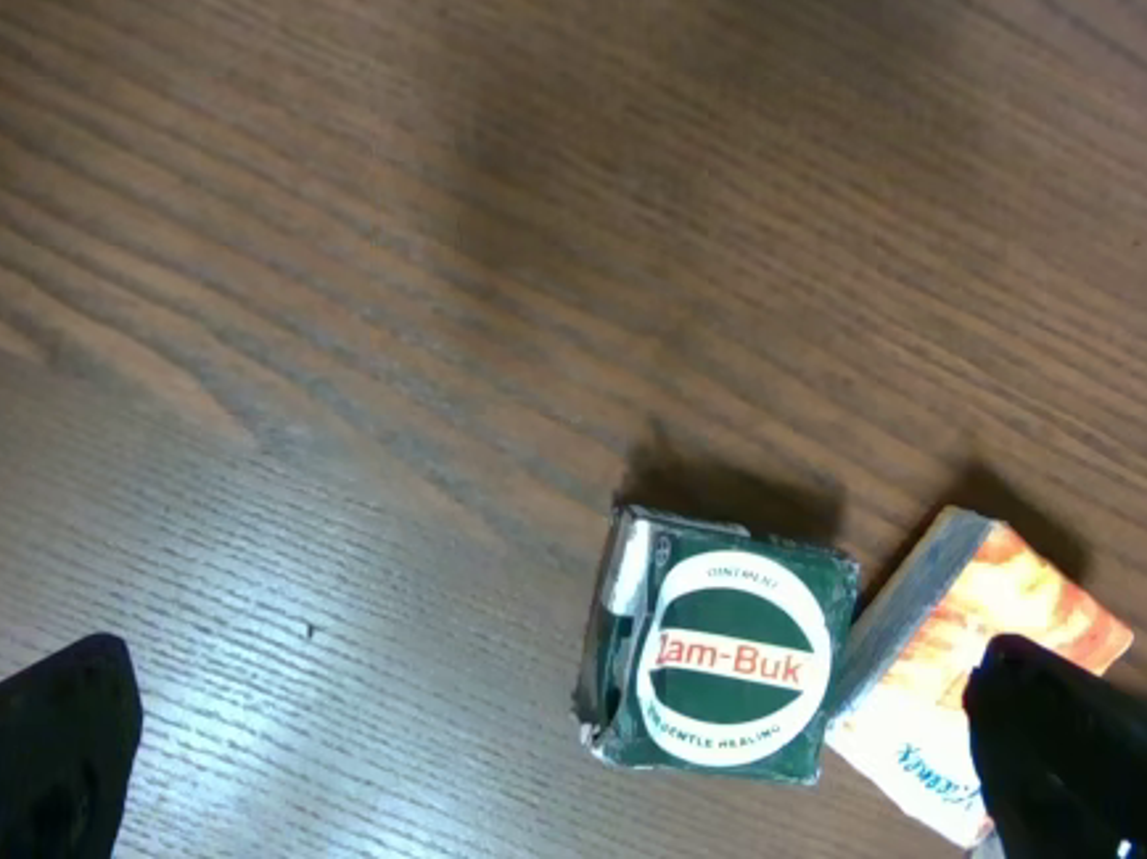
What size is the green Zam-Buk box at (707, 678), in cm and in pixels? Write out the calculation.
True size ≈ 6.2 cm
Edge pixels: (689, 769), (739, 526)
Size in the image = √((739 - 689)² + (769 - 526)²) = 248 px
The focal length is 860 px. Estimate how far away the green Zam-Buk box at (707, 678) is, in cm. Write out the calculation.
Distance from the camera = focal length × true size / size in the image = 860 × 6.2 / 248 = 21.5 cm
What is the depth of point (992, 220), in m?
0.25
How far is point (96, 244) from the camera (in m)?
0.23
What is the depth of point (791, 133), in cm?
24.0
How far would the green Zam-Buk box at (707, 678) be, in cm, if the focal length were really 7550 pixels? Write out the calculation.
Distance from the camera = focal length × true size / size in the image = 7550 × 6.2 / 248 = 188.8 cm
